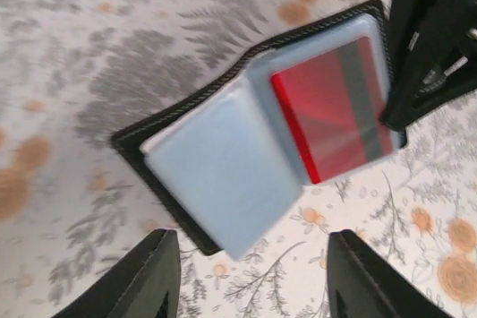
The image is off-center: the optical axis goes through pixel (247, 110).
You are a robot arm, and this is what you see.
> With the camera at the origin and axes x right, y down, z forward, what are the coordinates of the red credit card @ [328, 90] in centimetres?
[4.2, -1.1, 20.3]
